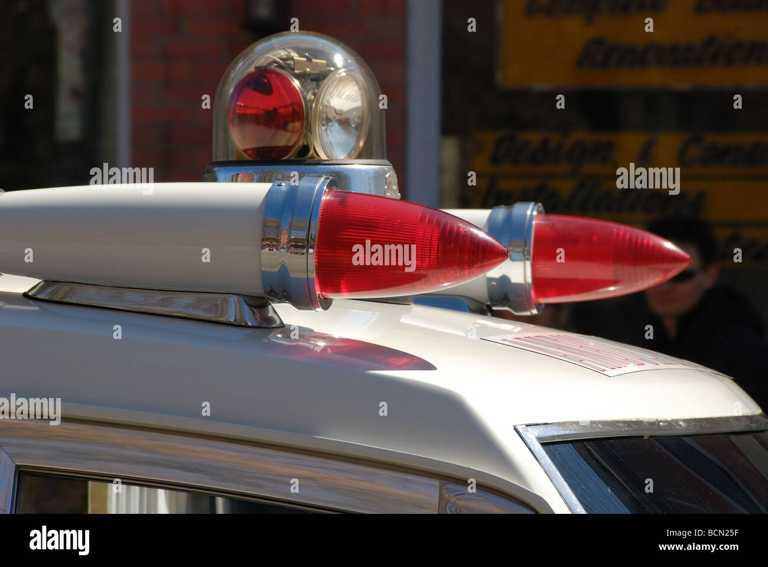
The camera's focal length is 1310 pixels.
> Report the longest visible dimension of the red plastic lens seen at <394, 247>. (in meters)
0.2
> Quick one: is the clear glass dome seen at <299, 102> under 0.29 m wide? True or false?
true
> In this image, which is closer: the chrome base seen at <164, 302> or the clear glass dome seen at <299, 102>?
chrome base
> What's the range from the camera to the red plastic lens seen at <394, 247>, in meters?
1.3
